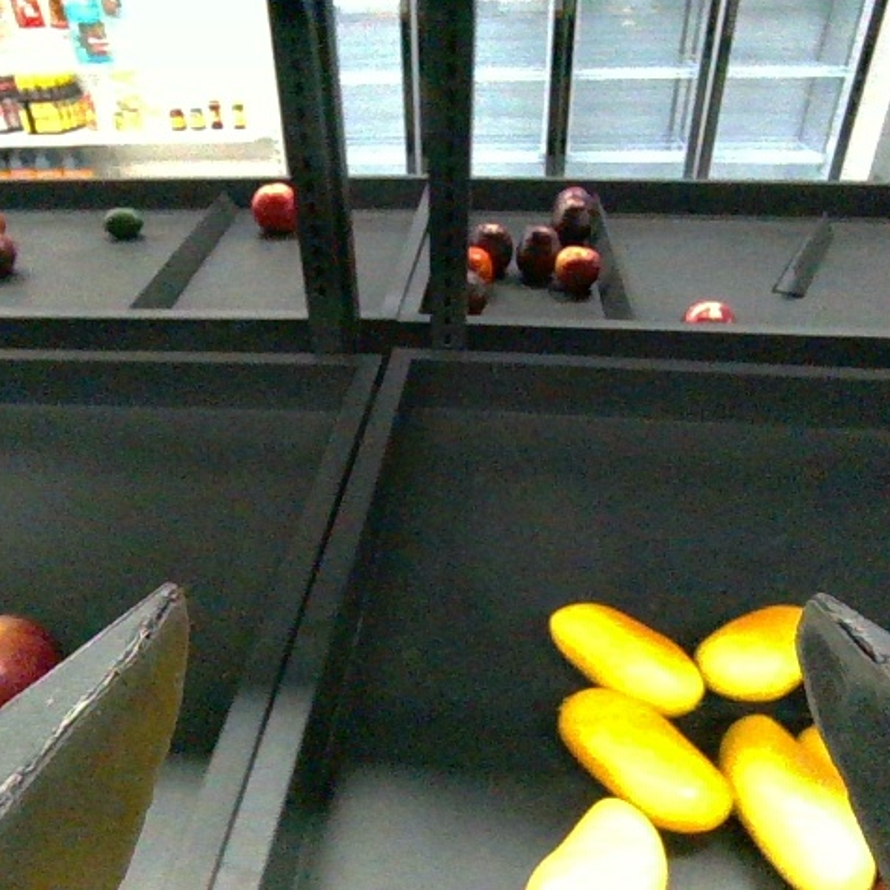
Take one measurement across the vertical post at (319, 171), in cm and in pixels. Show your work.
Actual size ≈ 5.2 cm
Opposite edges: (291, 174), (341, 169)
Apparent size = √((341 − 291)² + (174 − 169)²) = 50 px
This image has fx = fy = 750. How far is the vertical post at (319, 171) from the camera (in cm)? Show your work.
Distance from the camera = focal length × actual size ÷ apparent size = 750 × 5.2 ÷ 50 = 78.0 cm
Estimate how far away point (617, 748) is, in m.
0.474
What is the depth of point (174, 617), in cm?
9.5
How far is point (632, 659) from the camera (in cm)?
53.6
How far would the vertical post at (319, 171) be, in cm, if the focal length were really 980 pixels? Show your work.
Distance from the camera = focal length × actual size ÷ apparent size = 980 × 5.2 ÷ 50 = 101.9 cm
